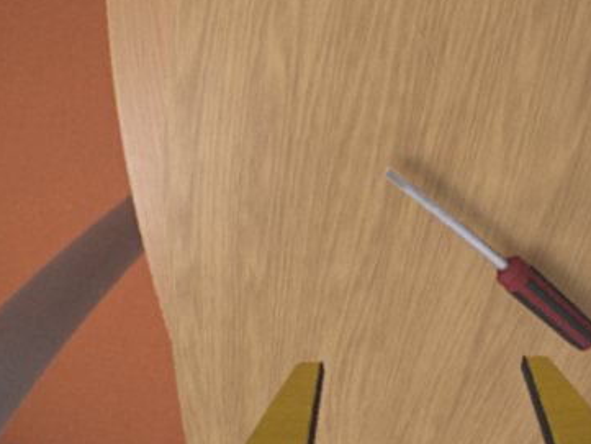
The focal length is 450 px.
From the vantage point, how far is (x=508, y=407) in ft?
0.737

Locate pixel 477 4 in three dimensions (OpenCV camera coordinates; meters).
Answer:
(0.065, -0.086, 0.150)

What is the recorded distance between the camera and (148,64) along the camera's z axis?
185 millimetres

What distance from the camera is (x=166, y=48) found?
181 millimetres

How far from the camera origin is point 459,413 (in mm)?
232

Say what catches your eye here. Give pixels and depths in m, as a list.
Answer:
- screwdriver (514, 274): 0.175 m

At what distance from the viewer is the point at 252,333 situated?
0.231m

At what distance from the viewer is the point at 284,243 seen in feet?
0.678

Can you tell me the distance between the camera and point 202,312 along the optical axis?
231mm

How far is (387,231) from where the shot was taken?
195 mm
